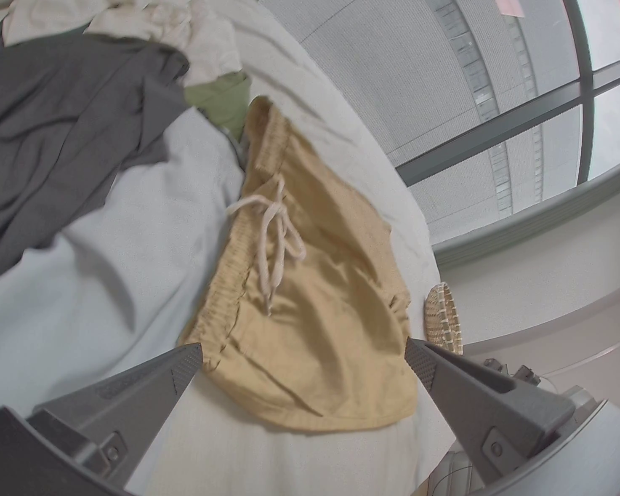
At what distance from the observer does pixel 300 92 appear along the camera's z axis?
0.45 metres

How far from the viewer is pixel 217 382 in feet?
0.43

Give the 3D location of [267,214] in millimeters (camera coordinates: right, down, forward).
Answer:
(-37, -29, 188)

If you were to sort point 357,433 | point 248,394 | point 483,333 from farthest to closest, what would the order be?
point 483,333 → point 357,433 → point 248,394

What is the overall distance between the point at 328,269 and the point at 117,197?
242mm

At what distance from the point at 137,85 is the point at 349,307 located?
0.35m

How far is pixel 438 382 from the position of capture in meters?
0.07

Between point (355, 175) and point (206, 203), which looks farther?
point (355, 175)

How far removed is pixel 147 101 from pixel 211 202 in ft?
0.33

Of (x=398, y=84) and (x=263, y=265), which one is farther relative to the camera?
(x=398, y=84)

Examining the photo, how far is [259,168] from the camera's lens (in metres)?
0.21

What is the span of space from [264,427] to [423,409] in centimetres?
47.5

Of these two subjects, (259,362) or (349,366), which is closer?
(259,362)

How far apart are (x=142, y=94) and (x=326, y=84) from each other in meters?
0.82

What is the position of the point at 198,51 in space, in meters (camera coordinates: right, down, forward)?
(-0.130, -0.231, 0.179)

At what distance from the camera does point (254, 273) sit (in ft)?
0.60

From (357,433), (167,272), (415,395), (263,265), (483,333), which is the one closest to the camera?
(167,272)

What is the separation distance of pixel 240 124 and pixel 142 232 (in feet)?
0.65

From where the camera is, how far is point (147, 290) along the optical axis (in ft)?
0.33

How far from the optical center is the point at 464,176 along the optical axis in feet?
4.57

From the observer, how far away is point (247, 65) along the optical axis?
31.4 centimetres

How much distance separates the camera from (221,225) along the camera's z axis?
18.2 centimetres

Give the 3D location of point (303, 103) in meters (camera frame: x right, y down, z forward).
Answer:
(-0.012, -0.331, 0.441)
